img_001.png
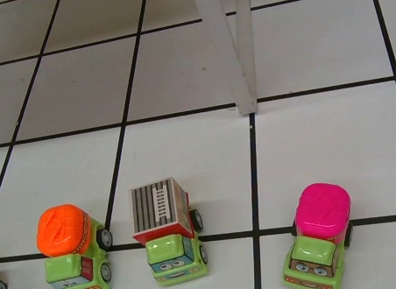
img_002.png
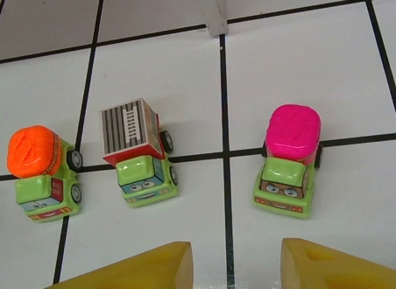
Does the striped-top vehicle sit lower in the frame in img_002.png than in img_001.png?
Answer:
no
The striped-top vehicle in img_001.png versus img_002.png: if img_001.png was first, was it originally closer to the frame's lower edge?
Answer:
yes
